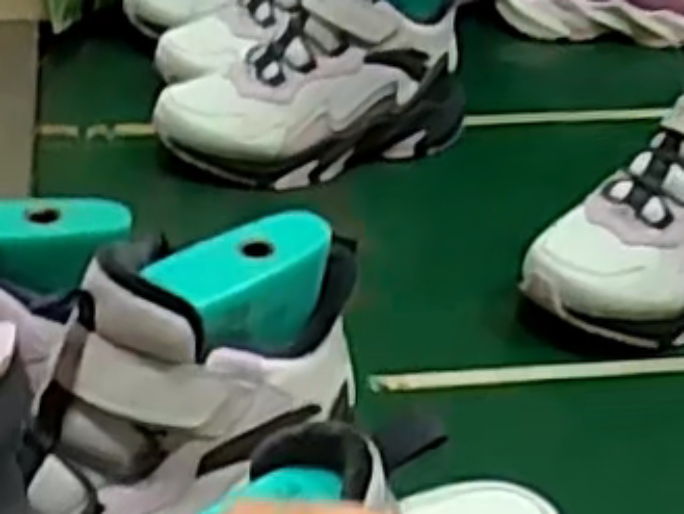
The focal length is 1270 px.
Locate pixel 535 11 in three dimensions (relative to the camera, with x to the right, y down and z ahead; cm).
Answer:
(17.6, -22.4, 116.6)

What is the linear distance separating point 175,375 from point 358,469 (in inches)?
3.42

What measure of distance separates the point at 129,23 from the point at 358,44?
254mm

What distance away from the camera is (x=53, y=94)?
3.359ft

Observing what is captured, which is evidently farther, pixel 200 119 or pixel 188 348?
pixel 200 119

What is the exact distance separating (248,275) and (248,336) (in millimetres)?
23

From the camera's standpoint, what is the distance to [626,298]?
77.6cm

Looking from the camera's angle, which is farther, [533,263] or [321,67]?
[321,67]

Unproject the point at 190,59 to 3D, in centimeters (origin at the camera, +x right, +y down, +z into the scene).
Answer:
(-11.5, -15.0, 95.8)

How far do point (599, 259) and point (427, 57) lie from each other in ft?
0.76

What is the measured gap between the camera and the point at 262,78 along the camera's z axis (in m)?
0.90

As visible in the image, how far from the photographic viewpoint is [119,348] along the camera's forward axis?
0.44 metres

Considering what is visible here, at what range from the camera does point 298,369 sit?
49.8 cm

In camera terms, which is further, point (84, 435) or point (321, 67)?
point (321, 67)

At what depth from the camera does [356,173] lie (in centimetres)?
94.3

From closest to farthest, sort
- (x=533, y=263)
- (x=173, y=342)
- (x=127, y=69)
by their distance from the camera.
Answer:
(x=173, y=342), (x=533, y=263), (x=127, y=69)

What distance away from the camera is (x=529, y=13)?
46.03 inches

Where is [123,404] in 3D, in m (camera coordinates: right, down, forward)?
(-0.077, 0.052, 0.444)

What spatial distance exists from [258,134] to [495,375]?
0.853 ft

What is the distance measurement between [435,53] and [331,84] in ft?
0.29

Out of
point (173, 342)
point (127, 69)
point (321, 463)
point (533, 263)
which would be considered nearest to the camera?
point (321, 463)

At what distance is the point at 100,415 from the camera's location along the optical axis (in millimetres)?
449

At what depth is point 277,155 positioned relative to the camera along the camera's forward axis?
0.90 meters
